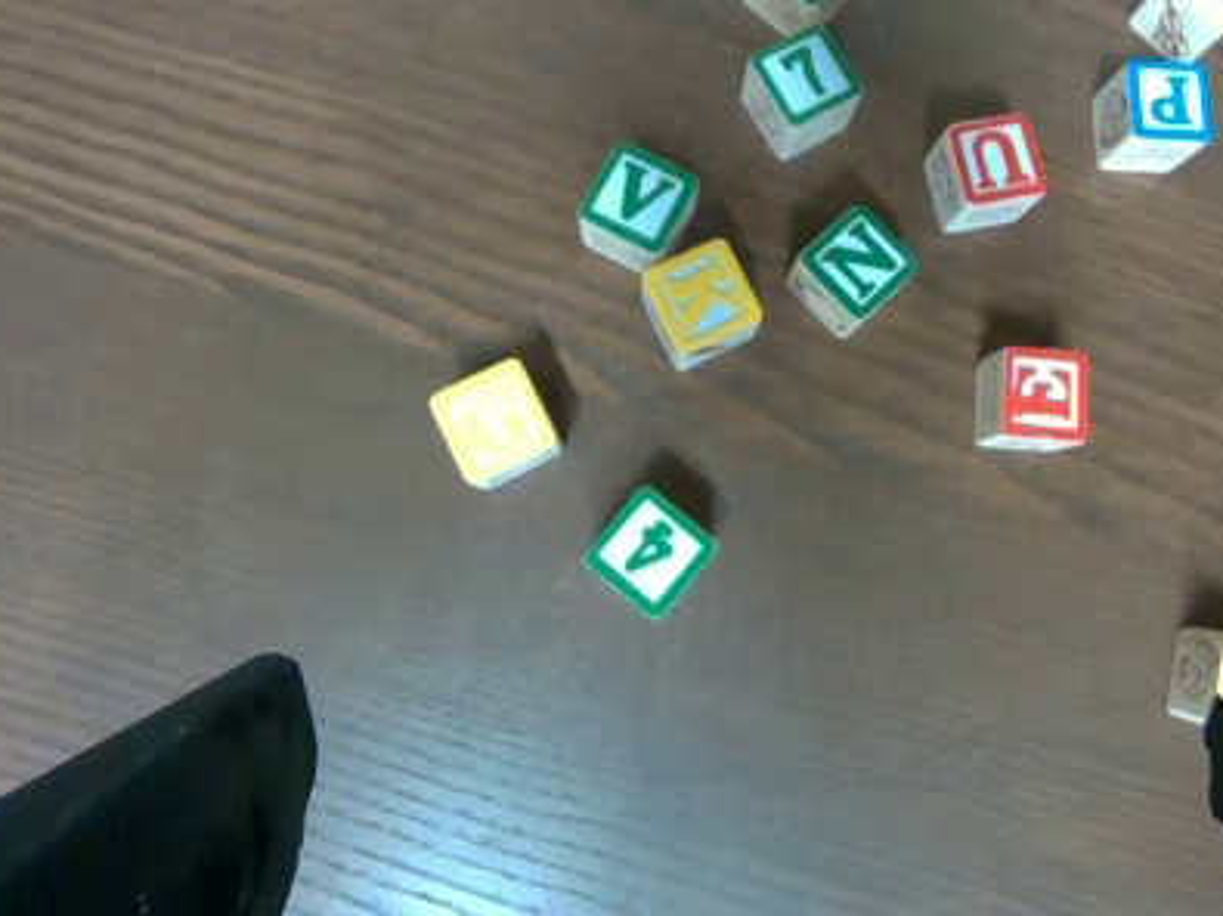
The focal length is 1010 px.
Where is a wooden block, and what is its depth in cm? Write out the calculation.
Pixel: (800, 82)
Opposite edges: (754, 116), (850, 65)
Span in the image = sqrt((850 - 754)^2 + (116 - 65)^2) = 109 px
True span ≈ 3.7 cm
Distance = focal length * true span / span in the image = 1010 * 3.7 / 109 = 34.3 cm
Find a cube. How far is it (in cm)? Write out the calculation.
Pixel: (490, 419)
Opposite edges: (471, 379), (520, 476)
Span in the image = sqrt((520 - 471)^2 + (476 - 379)^2) = 109 px
True span ≈ 3.3 cm
Distance = focal length * true span / span in the image = 1010 * 3.3 / 109 = 30.6 cm
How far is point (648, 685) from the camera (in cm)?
32.7
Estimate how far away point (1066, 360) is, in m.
0.33
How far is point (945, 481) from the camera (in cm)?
35.0
